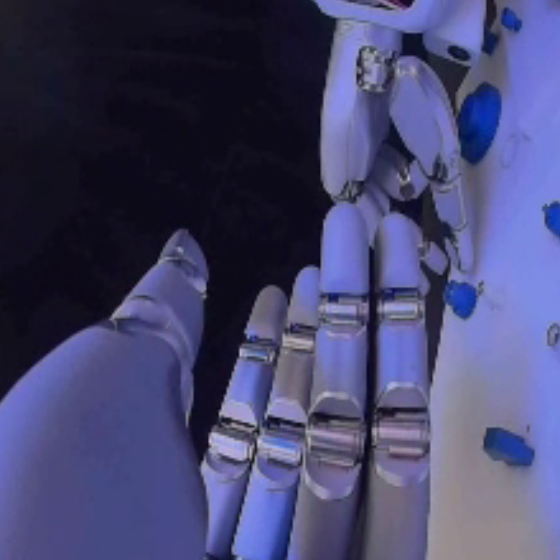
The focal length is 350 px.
Give the 3D distance separating the surface at <62, 189> and the surface at <3, 105>. (Unit: cm) 33.9
Give the 3D distance separating the surface at <449, 342> and the surface at <156, 21>. (Unit: cm) 93.3
Give the 3D distance separating the surface at <449, 329> and the surface at <52, 182>. (Unit: cm) 77.1
Estimate depth: the surface at <3, 105>. (Unit: cm) 69.4
For this image, determine the depth of the surface at <156, 21>. (Unit: cm) 83.1
Is the camera more than 15cm away from the surface at <449, 329>? Yes
quick check: the surface at <212, 138> or the surface at <449, 342> closer to cam? surface at <449, 342>
